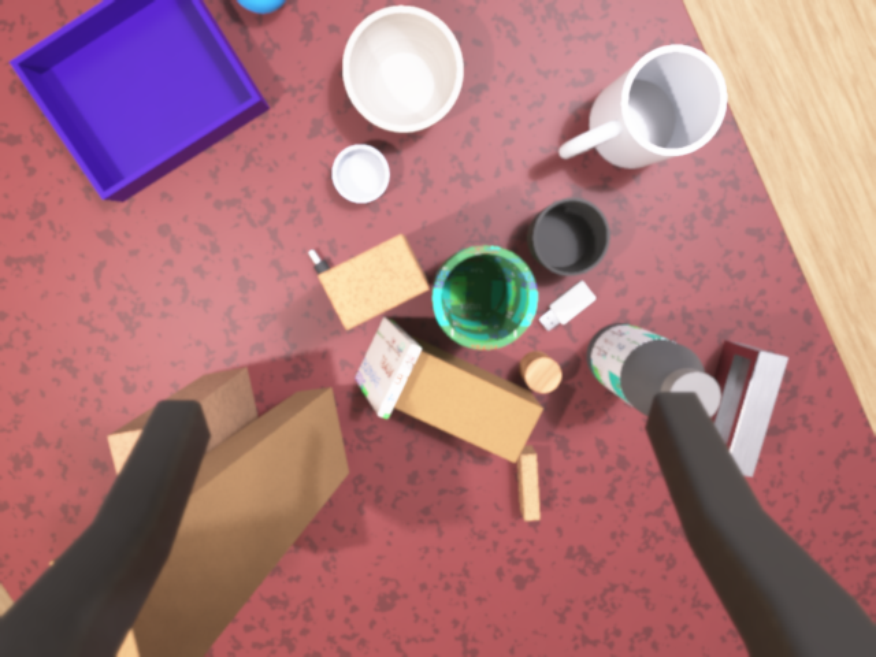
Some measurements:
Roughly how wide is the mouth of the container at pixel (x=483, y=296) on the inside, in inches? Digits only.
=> 2
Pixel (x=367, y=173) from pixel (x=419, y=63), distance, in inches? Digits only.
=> 3
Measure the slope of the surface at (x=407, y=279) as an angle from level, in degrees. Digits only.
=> 0
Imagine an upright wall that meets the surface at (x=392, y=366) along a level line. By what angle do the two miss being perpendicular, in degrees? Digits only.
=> 70
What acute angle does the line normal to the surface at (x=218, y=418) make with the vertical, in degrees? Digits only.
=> 90
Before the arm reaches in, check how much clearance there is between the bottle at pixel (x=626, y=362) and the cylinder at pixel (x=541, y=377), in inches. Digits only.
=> 1
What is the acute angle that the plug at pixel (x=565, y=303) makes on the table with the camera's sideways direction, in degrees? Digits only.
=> 39
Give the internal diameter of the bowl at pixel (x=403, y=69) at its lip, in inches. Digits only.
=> 3
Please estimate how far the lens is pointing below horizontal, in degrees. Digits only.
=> 82
